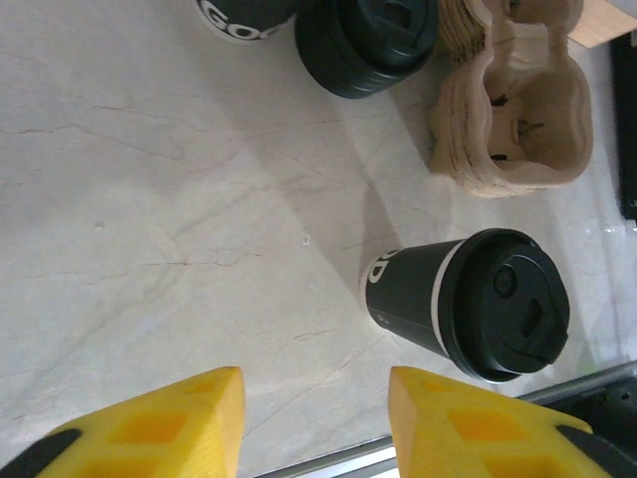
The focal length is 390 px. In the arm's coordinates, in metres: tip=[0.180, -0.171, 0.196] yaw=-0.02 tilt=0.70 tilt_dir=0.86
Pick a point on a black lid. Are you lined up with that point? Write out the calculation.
Black lid: at (512, 311)
Spot straight below the gripper: (181, 313)
Error right in the picture ≈ 0.150 m
Error up in the picture ≈ 0.004 m
Picture right, in the arm's axes = (cos(yaw), sin(yaw)) = (cos(-0.02), sin(-0.02)) = (1.000, -0.020)
Picture up, in the arm's axes = (-sin(yaw), cos(yaw)) = (0.020, 1.000)
Move = error right × picture right + error up × picture up = 0.150 × (1.000, -0.020) + 0.004 × (0.020, 1.000) = (0.150, 0.001) m
Goal = tip + move = (0.180, -0.171) + (0.150, 0.001) = (0.330, -0.170) m
Distance to move = √(0.150² + 0.001²) = 0.150 m
Lined up (within 0.02 m)? 0.150 ≥ 0.02, so no
